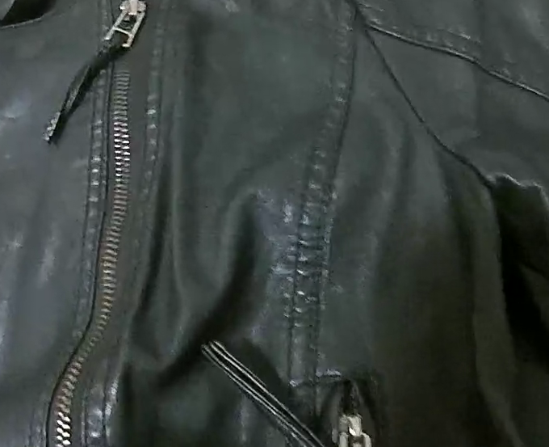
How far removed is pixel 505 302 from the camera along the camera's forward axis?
16.7cm

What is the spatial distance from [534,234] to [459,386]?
62 millimetres

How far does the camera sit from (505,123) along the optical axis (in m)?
0.185

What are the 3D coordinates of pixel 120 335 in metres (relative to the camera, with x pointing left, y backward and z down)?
(0.054, -0.166, 0.038)

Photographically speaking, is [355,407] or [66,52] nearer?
[355,407]

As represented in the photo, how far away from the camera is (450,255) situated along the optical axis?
0.562 ft

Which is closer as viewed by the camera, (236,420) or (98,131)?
(236,420)

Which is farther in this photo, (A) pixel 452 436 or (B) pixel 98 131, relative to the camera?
(B) pixel 98 131

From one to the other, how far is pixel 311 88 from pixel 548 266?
0.116 metres

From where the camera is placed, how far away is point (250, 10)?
8.77 inches

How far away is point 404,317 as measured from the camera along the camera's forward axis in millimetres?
168

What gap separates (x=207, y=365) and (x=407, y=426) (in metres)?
0.073

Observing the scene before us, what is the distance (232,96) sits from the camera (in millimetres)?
207

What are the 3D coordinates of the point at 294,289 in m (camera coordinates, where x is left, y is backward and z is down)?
(-0.007, -0.177, 0.023)

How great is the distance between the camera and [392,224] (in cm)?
17.9

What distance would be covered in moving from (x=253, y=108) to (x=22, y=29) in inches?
6.66

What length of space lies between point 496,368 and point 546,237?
5.1 cm

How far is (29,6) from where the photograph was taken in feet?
0.854

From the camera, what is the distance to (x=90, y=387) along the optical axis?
0.153 metres

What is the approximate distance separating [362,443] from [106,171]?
0.148 metres

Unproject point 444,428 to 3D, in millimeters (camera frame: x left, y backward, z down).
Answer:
(-59, -154, 68)
